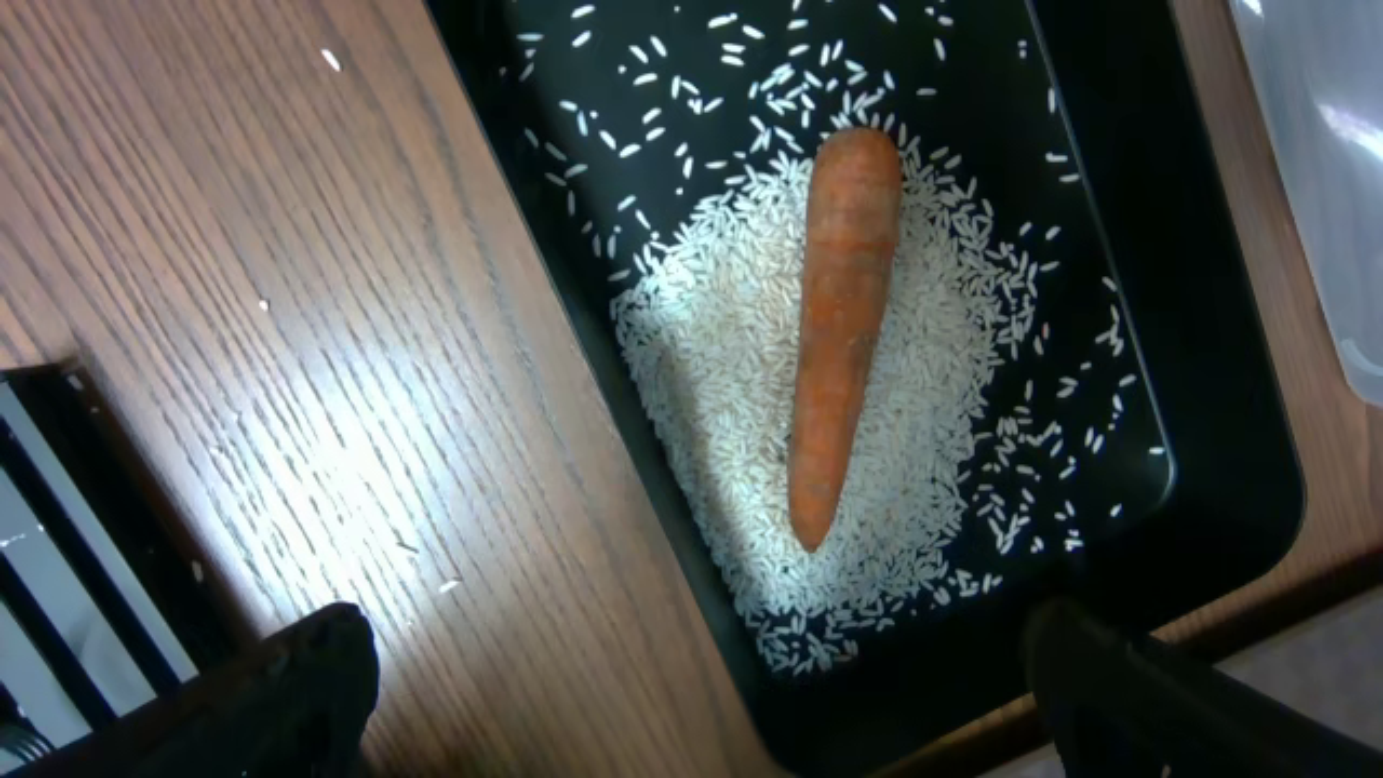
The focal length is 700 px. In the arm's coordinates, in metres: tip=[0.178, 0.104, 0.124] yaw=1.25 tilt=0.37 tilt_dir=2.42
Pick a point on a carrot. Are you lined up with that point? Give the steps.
Carrot: pixel (856, 180)
Where the gripper would land: (632, 451)
Error right in the image: about 0.062 m
Error up in the image: about 0.082 m
Image right, in the arm's axes = (cos(yaw), sin(yaw)) = (cos(1.25), sin(1.25)) = (0.315, 0.949)
Image up, in the arm's axes = (-sin(yaw), cos(yaw)) = (-0.949, 0.315)
Move = error right * image right + error up * image up = 0.062 * (0.315, 0.949) + 0.082 * (-0.949, 0.315) = (-0.058, 0.085) m
New position = tip + move = (0.178, 0.104) + (-0.058, 0.085) = (0.120, 0.189) m
Distance to move = sqrt((-0.058)^2 + 0.085^2) = 0.103 m
Lined up (within 0.02 m)? 0.103 >= 0.02, so no
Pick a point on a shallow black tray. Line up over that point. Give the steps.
Shallow black tray: pixel (1202, 532)
Where the gripper would land: (632, 451)
Error right in the image: about 0.197 m
Error up in the image: about -0.031 m
Image right, in the arm's axes = (cos(yaw), sin(yaw)) = (cos(1.25), sin(1.25)) = (0.315, 0.949)
Image up, in the arm's axes = (-sin(yaw), cos(yaw)) = (-0.949, 0.315)
Move = error right * image right + error up * image up = 0.197 * (0.315, 0.949) + (-0.031) * (-0.949, 0.315) = (0.091, 0.177) m
New position = tip + move = (0.178, 0.104) + (0.091, 0.177) = (0.269, 0.281) m
Distance to move = sqrt(0.091^2 + 0.177^2) = 0.199 m
Lined up already (within 0.02 m)? 0.199 >= 0.02, so no
